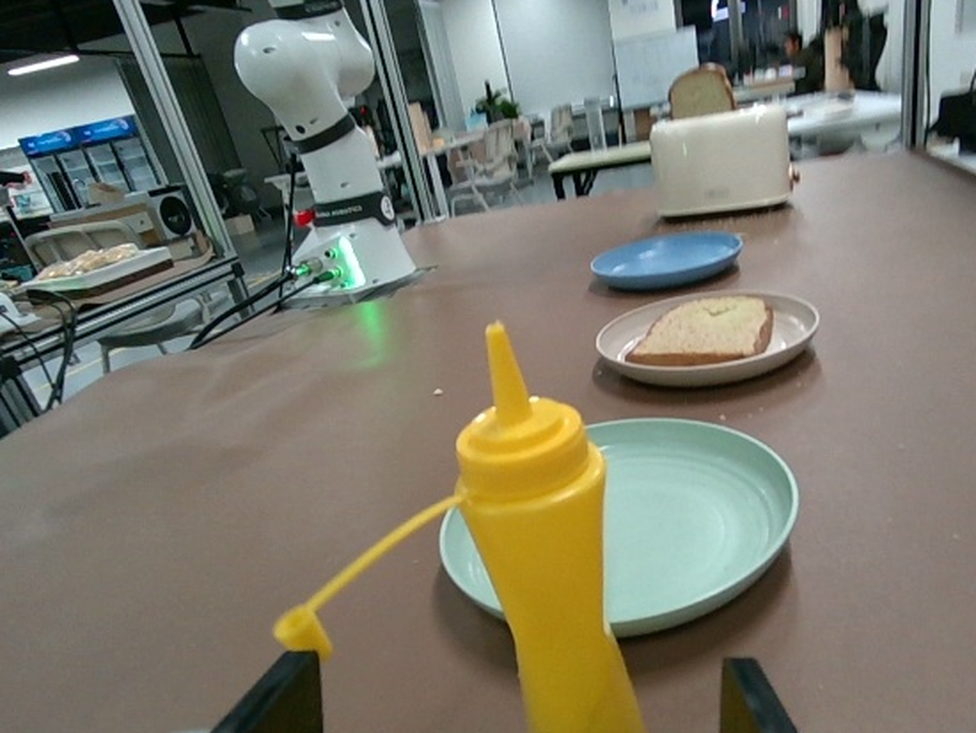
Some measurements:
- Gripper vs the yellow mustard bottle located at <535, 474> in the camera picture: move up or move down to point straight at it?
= up
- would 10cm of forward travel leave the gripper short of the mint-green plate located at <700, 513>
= Yes
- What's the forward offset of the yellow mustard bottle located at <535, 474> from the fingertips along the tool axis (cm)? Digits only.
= 3.0
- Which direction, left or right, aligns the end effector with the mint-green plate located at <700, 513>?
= right
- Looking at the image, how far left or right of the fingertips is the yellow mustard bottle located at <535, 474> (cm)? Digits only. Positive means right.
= 0.1
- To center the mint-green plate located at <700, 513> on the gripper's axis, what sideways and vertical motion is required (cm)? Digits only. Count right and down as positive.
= 8.7, 2.1
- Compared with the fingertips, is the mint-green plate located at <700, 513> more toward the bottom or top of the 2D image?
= Top
